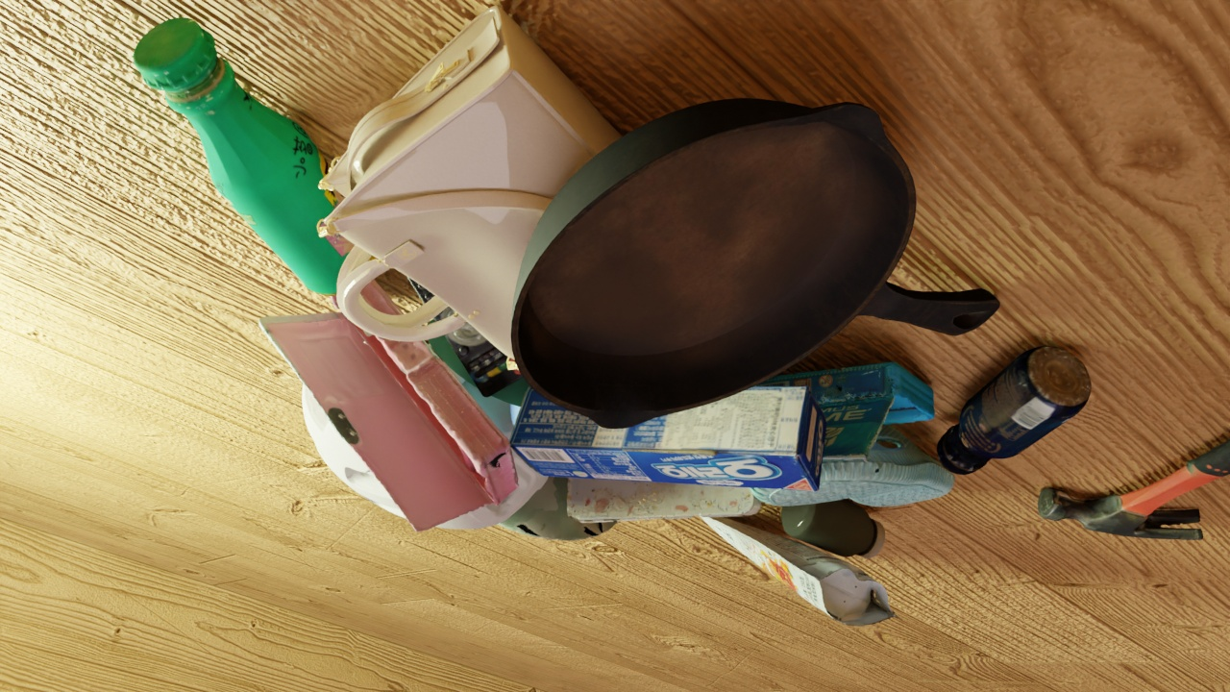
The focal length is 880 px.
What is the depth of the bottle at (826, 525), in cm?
95.9
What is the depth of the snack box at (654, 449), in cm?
63.5
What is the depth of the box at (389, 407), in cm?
68.6
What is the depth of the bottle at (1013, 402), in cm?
69.0
